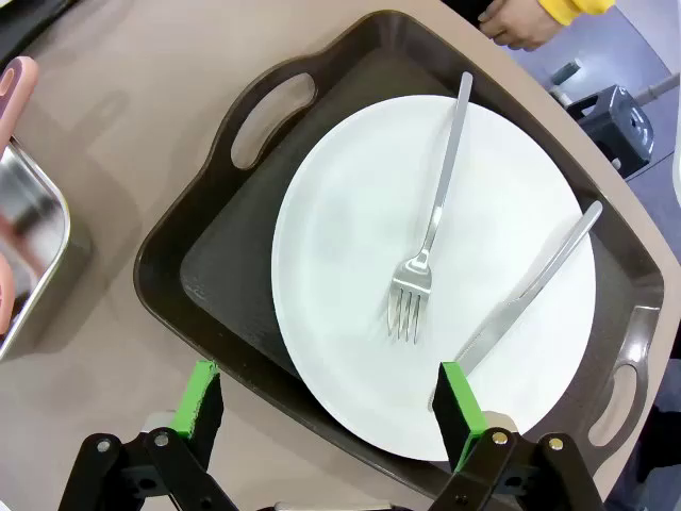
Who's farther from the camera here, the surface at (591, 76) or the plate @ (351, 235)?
The surface at (591, 76).
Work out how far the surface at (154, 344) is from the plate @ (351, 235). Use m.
0.146 m.
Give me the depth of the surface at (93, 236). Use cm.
22.4 cm.
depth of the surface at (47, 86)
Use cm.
22.4 cm.
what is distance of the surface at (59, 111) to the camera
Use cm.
22.5 cm.
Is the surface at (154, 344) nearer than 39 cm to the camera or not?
Yes.
